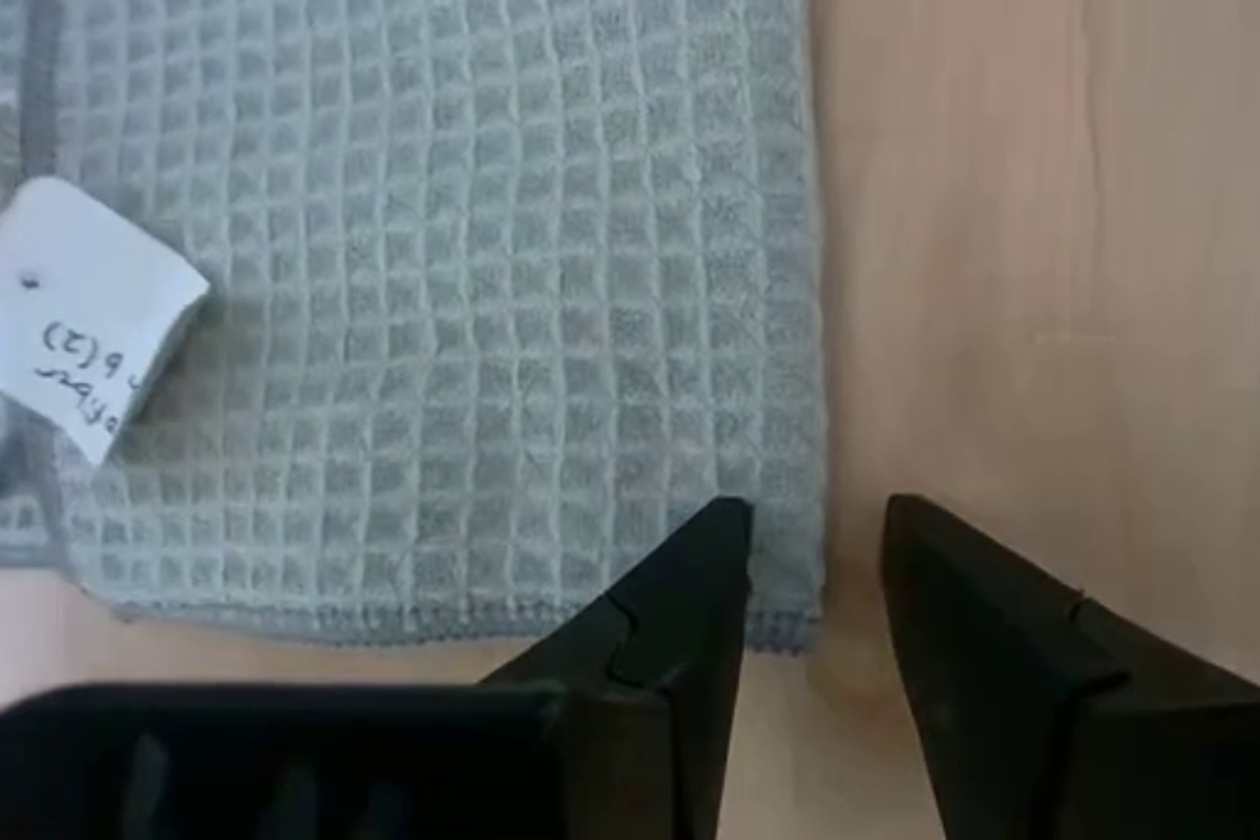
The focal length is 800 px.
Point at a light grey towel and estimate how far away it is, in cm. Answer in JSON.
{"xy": [462, 153], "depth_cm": 12.0}
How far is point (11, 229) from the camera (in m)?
0.133
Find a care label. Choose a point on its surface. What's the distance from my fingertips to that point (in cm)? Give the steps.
Where the fingertips would meet: pixel (807, 544), depth ~ 11.0 cm
Care label: pixel (79, 298), depth ~ 12.9 cm
Forward = object depth - fingertip depth = 12.9 - 11.0 = 1.9 cm
Right of the fingertips ~ -11.8 cm
Down from the fingertips ~ -3.7 cm
Distance = sqrt(forward**2 + right**2 + down**2) = sqrt(1.9**2 + (-11.8)**2 + (-3.7)**2) = 12.5 cm
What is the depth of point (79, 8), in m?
0.142
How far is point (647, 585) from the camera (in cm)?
7.8
